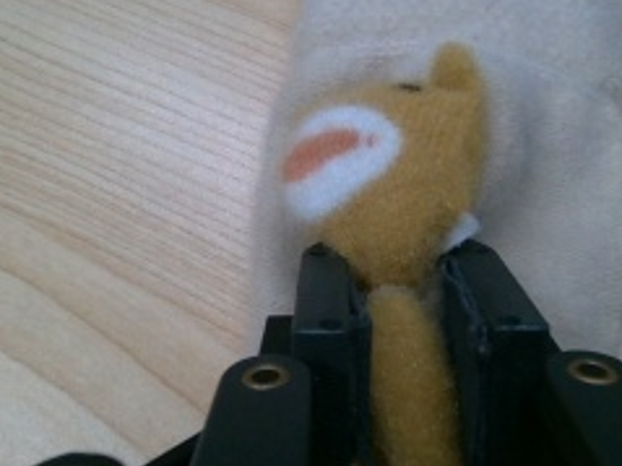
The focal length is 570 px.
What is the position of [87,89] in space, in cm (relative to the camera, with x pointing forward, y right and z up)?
(14.9, -5.7, 3.6)

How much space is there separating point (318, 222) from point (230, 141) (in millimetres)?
51

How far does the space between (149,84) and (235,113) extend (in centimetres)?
2.5

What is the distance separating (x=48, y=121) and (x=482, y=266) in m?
0.114

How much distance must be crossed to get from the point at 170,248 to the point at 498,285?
0.245 feet

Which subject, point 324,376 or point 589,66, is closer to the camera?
point 324,376

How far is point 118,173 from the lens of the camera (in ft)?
0.449

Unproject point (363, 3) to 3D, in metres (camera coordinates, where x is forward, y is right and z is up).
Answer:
(0.137, 0.013, 0.055)

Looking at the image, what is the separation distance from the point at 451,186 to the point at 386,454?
0.044 meters

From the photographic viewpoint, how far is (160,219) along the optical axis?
0.131 meters

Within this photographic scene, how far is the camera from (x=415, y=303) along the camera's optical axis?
3.49 inches

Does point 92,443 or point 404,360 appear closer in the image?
point 404,360

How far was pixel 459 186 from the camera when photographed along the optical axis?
9.4cm

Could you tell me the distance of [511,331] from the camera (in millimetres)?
70

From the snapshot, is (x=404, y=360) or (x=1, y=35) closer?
(x=404, y=360)

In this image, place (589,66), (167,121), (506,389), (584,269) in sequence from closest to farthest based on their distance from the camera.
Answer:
(506,389), (584,269), (589,66), (167,121)

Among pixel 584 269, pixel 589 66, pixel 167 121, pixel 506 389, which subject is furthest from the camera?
pixel 167 121

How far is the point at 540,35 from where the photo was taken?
125 millimetres

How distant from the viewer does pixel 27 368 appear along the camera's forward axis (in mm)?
118

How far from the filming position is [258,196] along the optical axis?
0.426ft

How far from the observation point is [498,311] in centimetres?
7.4

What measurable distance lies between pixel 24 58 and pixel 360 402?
0.132 metres

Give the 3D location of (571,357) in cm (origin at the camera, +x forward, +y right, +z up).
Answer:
(6.9, 3.3, -1.6)
